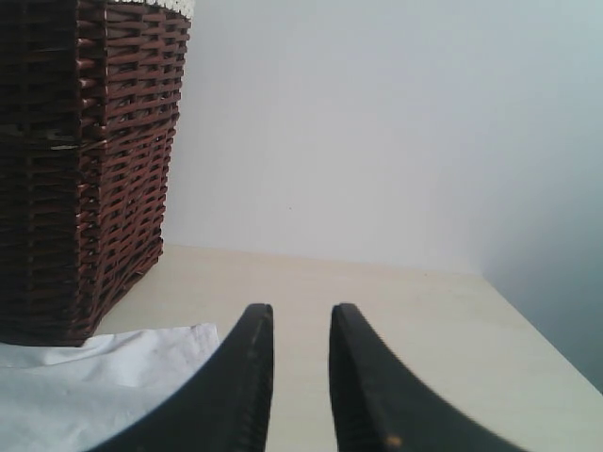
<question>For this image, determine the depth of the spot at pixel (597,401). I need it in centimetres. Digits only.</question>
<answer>47.6</answer>
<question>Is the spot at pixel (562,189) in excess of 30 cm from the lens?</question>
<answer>Yes.</answer>
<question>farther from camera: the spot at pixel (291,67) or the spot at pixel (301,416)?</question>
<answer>spot at pixel (291,67)</answer>
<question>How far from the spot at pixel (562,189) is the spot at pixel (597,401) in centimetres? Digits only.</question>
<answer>29.5</answer>
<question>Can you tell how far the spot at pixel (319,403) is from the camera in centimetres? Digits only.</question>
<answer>40.9</answer>
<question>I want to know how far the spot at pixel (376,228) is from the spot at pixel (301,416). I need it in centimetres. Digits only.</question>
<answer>33.1</answer>
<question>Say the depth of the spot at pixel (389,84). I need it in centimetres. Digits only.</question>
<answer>58.5</answer>
